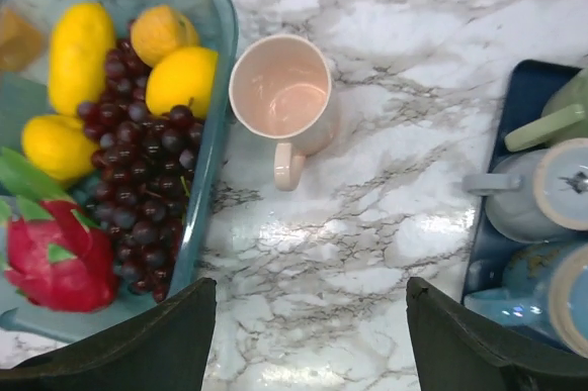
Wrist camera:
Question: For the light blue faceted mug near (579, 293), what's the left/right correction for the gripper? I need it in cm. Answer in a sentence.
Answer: The lateral move that lines the hand up with the light blue faceted mug near (579, 293) is 17.6 cm to the right.

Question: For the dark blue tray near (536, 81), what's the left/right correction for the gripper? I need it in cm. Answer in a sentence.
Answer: The lateral move that lines the hand up with the dark blue tray near (536, 81) is 21.0 cm to the right.

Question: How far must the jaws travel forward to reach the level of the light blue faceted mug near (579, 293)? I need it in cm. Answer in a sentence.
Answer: The fingertips would draw level with the light blue faceted mug near (579, 293) after a forward move of 5.8 cm.

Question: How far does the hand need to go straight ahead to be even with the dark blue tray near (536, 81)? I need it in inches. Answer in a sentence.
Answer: In the pointing direction, the distance still to close between the jaws and the dark blue tray near (536, 81) is 10.8 in.

